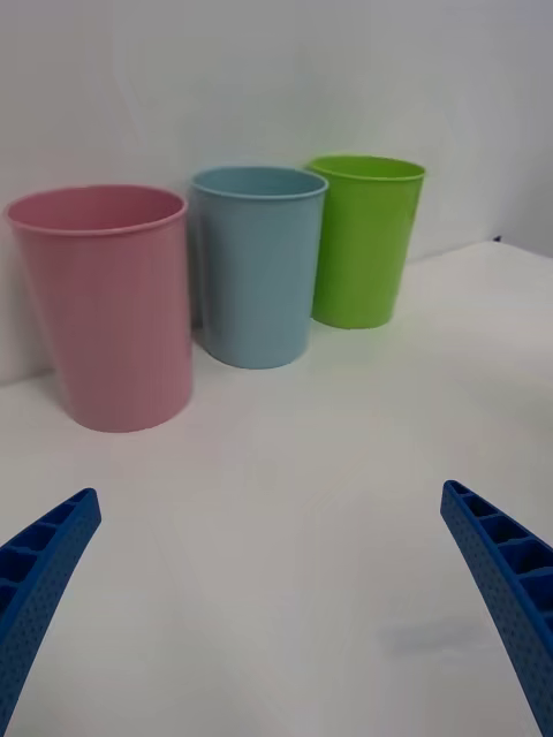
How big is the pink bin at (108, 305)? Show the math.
True size ≈ 26.8 cm
Opposite edges: (95, 185), (105, 432)
Size in the image = √((105 - 95)² + (432 - 185)²) = 247 px
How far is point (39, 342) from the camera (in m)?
0.561
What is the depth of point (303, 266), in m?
0.546
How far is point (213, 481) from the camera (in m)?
0.437
